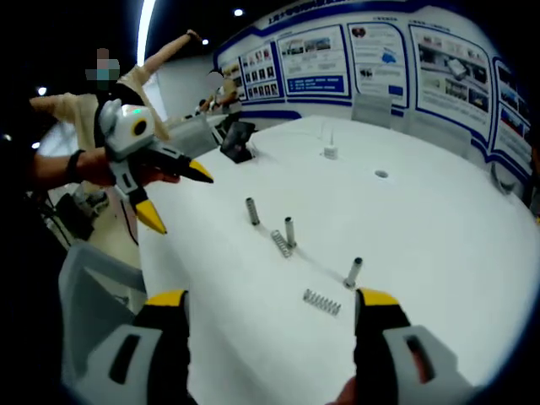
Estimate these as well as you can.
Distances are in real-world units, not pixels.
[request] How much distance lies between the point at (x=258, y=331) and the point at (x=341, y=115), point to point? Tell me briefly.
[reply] roughly 249.2 cm
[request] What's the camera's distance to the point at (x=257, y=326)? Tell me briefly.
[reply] The camera is 19.0 cm from the point at (x=257, y=326).
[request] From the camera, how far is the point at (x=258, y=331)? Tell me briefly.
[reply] Estimated at 18.4 cm.
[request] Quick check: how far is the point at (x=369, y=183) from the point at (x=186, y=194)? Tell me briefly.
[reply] 50.7 cm or so.
